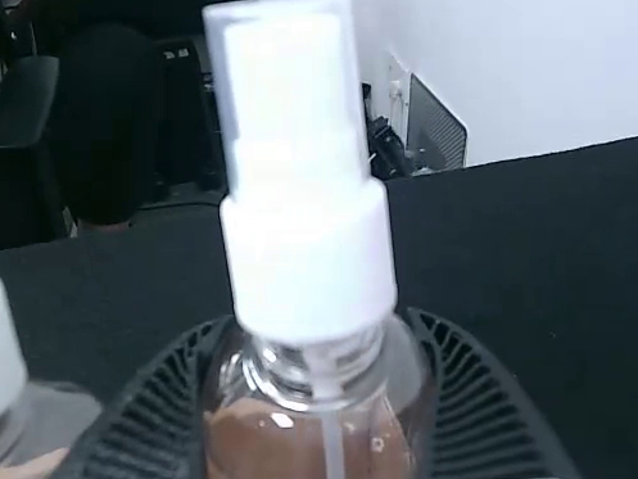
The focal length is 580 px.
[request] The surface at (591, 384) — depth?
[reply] 0.217 m
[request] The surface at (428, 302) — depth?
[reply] 0.254 m
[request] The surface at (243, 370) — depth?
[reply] 0.109 m
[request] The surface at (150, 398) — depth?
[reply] 0.100 m
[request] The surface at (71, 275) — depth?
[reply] 0.280 m
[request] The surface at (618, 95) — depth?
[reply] 0.656 m
